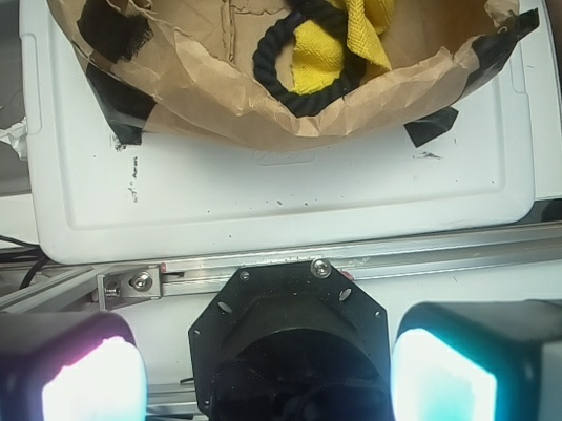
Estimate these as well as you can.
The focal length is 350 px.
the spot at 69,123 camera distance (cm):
26.6
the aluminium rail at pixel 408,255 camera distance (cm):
26.6
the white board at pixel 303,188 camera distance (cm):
26.8
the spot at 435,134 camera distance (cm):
26.2
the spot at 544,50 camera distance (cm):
27.4
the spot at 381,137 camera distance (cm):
27.0
